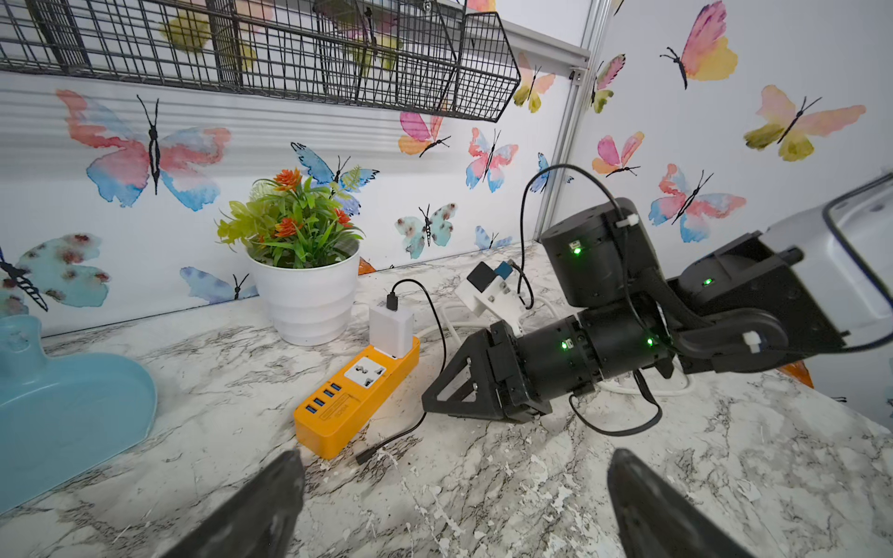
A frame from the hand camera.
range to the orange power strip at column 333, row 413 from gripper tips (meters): 0.234
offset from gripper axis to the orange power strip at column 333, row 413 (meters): 0.110 to the left, 0.145 down
